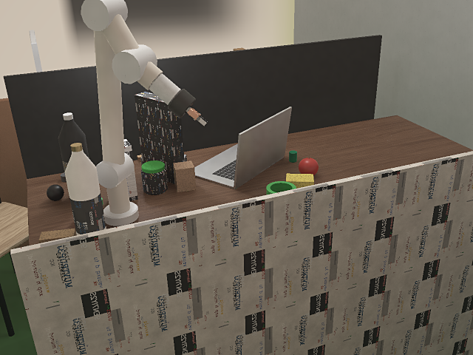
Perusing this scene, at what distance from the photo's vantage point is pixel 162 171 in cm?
177.1

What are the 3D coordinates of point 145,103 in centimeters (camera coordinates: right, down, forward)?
(-32.6, -26.7, 180.7)

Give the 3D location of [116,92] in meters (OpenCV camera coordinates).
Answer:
(-0.344, -0.244, 1.437)

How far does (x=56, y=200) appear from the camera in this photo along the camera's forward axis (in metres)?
1.762

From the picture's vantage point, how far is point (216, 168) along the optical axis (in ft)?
6.426

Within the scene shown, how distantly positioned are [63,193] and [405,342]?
1.349 metres

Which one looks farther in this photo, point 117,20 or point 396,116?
point 396,116

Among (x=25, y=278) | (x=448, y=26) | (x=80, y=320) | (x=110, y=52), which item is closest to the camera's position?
(x=25, y=278)

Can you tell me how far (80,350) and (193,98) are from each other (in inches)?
28.83

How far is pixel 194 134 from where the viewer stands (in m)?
2.347

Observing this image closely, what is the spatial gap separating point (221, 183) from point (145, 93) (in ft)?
1.415

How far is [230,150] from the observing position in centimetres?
211.6

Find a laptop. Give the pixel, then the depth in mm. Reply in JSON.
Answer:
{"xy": [250, 154], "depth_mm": 1814}

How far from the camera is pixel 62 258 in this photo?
1198 millimetres

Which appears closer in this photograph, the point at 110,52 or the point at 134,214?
the point at 110,52

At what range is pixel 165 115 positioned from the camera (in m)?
1.761

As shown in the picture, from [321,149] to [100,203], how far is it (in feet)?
3.324

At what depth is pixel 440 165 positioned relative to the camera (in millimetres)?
1548
